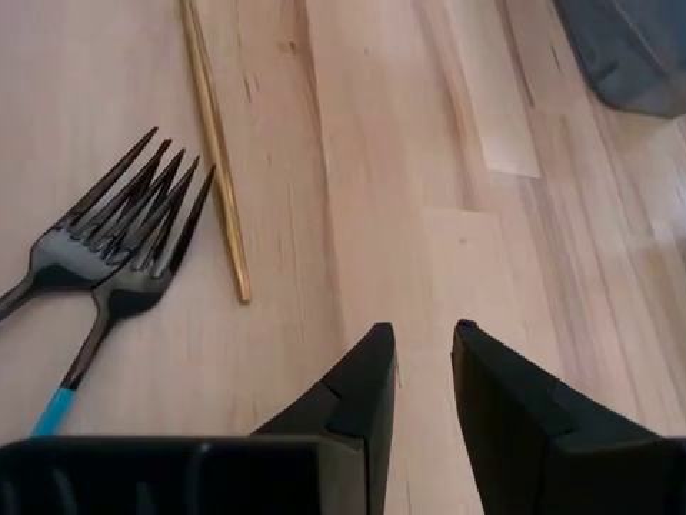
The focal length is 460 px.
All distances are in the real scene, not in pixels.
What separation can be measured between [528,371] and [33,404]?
0.13 m

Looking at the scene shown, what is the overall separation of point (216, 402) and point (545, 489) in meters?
0.11

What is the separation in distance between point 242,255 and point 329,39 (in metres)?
0.12

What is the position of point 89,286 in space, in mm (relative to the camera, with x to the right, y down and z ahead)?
(-75, 9, 145)

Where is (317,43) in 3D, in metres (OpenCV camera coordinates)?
(-0.011, -0.101, 0.221)

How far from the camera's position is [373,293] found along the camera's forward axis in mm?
186

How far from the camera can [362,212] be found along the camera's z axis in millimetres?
198

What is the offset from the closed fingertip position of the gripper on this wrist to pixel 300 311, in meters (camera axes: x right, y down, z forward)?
(-0.036, 0.000, 0.064)

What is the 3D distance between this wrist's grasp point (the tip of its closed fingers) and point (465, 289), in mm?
105

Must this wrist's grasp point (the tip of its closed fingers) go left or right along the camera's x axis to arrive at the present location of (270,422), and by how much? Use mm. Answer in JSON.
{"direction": "left", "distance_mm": 30}

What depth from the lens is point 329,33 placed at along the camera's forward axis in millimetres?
227

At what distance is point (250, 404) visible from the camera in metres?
0.15

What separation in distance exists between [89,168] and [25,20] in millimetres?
59

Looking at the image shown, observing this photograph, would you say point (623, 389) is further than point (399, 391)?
Yes

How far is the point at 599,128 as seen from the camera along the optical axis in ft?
0.99

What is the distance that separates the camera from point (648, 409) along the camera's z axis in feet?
0.75

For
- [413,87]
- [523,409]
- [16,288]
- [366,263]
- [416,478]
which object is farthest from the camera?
[413,87]

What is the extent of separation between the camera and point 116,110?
171mm

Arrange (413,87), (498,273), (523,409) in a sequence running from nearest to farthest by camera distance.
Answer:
1. (523,409)
2. (498,273)
3. (413,87)

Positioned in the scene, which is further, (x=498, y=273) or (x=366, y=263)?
(x=498, y=273)

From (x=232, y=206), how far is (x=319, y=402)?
0.390ft

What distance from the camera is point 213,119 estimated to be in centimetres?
18.4

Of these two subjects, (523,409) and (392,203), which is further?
(392,203)

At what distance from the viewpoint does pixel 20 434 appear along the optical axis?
129 millimetres

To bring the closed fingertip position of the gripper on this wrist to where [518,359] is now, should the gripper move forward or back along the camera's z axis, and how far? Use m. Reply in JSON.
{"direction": "back", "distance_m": 0.026}

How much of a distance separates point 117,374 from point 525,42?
303mm

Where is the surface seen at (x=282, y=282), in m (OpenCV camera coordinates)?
(-0.022, 0.009, 0.173)
